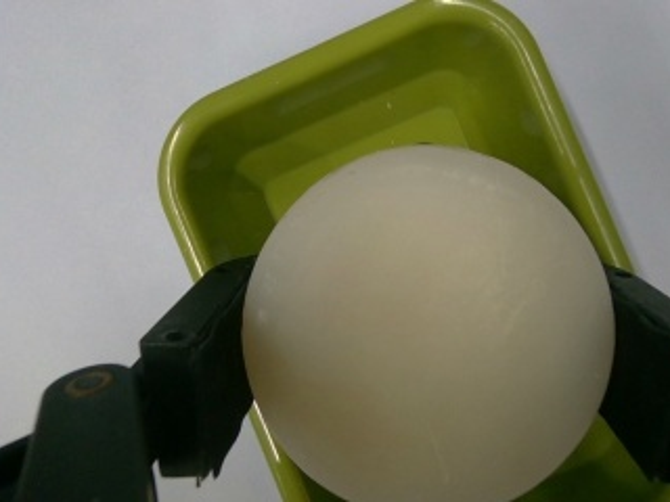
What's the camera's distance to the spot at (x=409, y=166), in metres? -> 0.07 metres, roughly.
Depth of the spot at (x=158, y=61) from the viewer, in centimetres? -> Its depth is about 15 centimetres.
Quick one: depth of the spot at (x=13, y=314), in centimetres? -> Its depth is about 16 centimetres.
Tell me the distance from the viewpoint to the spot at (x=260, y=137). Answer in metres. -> The camera is 0.12 metres from the spot at (x=260, y=137).
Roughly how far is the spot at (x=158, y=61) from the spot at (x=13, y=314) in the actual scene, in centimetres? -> Around 9 centimetres.
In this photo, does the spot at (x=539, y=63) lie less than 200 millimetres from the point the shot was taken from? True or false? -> true
